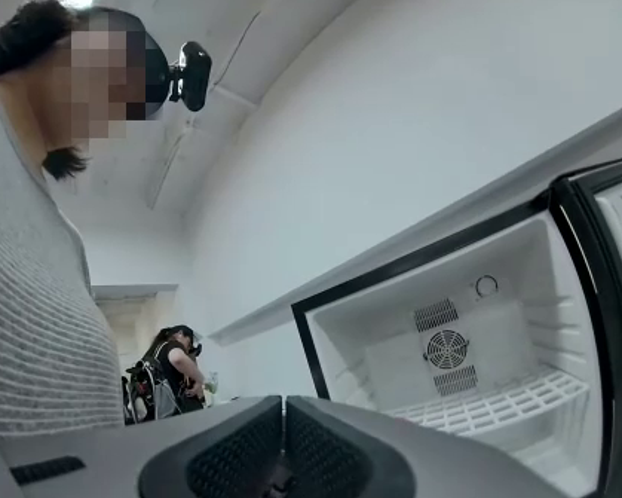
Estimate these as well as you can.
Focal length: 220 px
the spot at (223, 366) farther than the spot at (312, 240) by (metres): 0.560
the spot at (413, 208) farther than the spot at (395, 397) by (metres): 0.560
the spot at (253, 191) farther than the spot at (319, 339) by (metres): 1.337
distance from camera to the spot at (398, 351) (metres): 0.448
